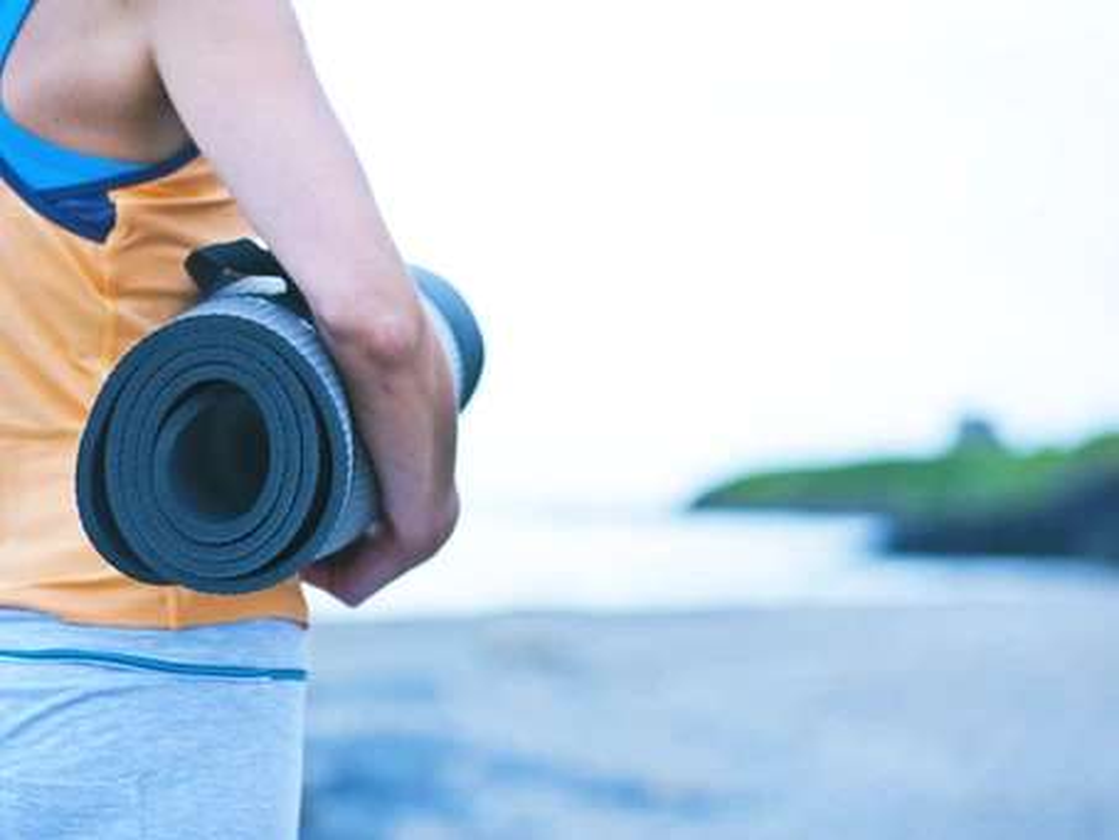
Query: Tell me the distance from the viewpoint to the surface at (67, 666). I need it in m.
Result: 1.25
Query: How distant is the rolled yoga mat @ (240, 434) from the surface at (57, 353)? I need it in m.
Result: 0.12
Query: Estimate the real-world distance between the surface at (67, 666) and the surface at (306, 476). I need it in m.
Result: 0.15
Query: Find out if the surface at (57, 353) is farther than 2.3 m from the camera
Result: no
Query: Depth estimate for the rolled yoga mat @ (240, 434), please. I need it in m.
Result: 1.36
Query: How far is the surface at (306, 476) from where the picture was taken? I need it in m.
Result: 1.26
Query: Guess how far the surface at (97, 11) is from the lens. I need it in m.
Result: 1.24
